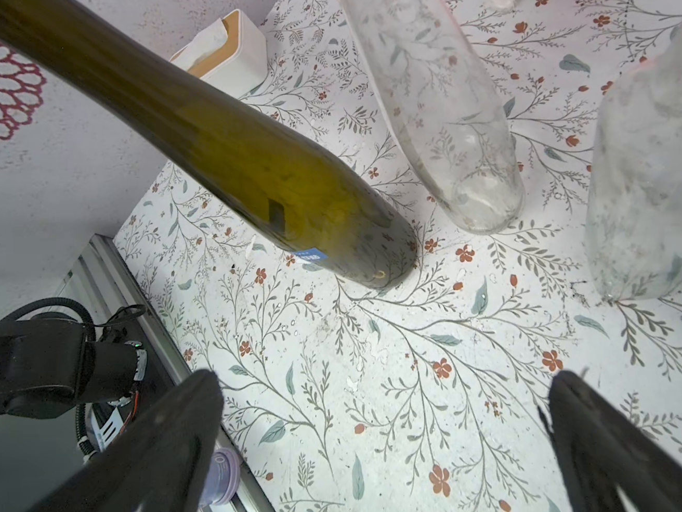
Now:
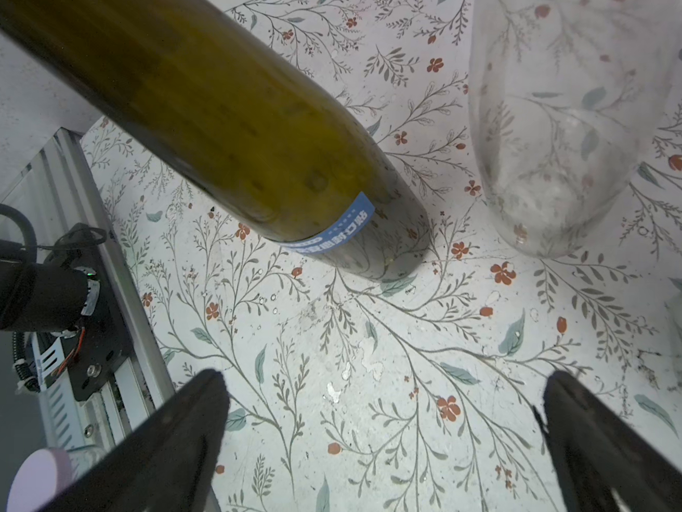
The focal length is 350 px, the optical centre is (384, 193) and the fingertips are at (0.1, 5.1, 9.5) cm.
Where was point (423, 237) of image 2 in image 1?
[403, 242]
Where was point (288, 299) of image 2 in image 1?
[305, 320]
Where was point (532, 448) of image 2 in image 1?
[509, 380]
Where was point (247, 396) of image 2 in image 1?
[283, 409]
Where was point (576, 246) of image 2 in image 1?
[513, 219]
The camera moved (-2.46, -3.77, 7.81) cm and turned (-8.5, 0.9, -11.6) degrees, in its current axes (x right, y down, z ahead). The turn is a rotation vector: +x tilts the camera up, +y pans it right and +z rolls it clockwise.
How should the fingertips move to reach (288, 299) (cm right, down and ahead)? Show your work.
Same point in image 1: (305, 320)
Lens distortion: small
Corrected for the turn = (305, 320) rotated by (8.5, -0.9, 11.6) degrees = (284, 246)
Disparity in y = 246 − 299 = -53 px
Pixels from centre = 246 − 193 = 53 px
Depth = (focal length × move down − pixels from centre × move ahead) ÷ disparity = (350 × (-3.77) − 53 × 7.81) ÷ (-53) = (-1319.5 − 413.93) ÷ (-53) = -1733.43 ÷ (-53) = 32.7 cm
Right of the camera ≈ -8.9 cm
Down from the camera ≈ 9.2 cm
Offset = (right, down, depth) − fingertips = (-8.9, 9.2, 32.7) − (0.1, 5.1, 9.5) = (-9.0, 4.1, 23.2) cm
Between the fingers? no
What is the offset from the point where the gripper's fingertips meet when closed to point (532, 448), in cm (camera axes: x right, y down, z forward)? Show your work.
Same point in image 1: (509, 380)
Lens distortion: small
Corrected for the turn = (509, 380) rotated by (8.5, -0.9, 11.6) degrees = (462, 336)
Disparity in y = 336 − 448 = -112 px
Pixels from centre = 336 − 193 = 143 px
Depth = (focal length × move down − pixels from centre × move ahead) ÷ disparity = (350 × (-3.77) − 143 × 7.81) ÷ (-112) = (-1319.5 − 1116.83) ÷ (-112) = -2436.33 ÷ (-112) = 21.8 cm
Right of the camera ≈ 9.3 cm
Down from the camera ≈ 14.9 cm
Offset = (right, down, depth) − fingertips = (9.3, 14.9, 21.8) − (0.1, 5.1, 9.5) = (9.2, 9.8, 12.3) cm
Between the fingers? no
